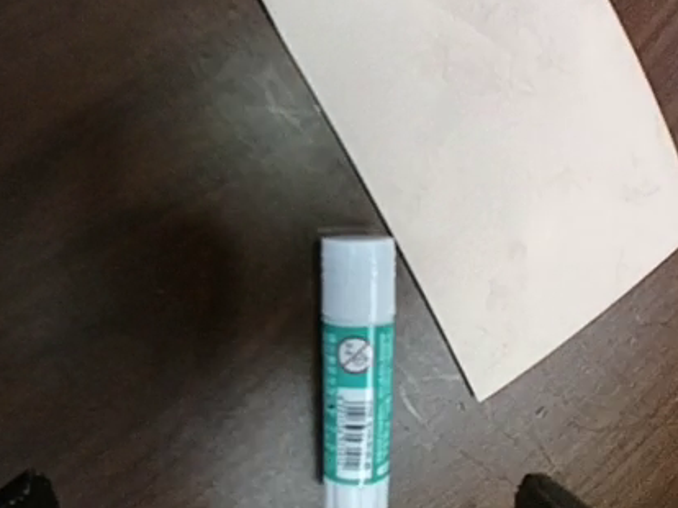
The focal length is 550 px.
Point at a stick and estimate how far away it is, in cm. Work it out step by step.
Pixel: (357, 397)
Edge pixels: (323, 377), (392, 377)
Apparent size = 392 - 323 = 69 px
True size ≈ 1.9 cm
Depth = focal length · true size / apparent size = 550 · 1.9 / 69 = 15.1 cm
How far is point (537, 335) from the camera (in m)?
0.162
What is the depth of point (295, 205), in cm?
15.5
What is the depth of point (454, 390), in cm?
16.3
